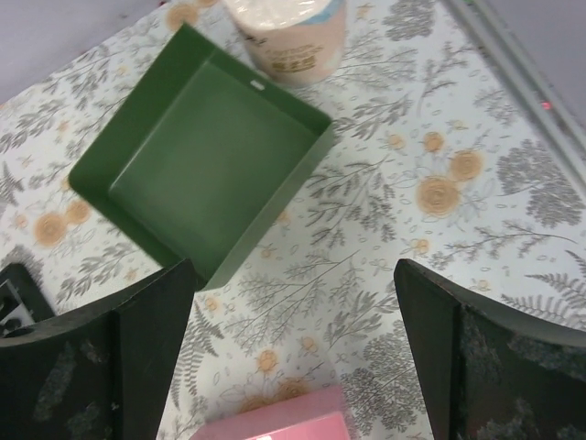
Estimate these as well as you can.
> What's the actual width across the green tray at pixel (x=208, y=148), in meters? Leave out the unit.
0.192
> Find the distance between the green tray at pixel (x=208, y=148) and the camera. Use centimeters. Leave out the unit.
39.5
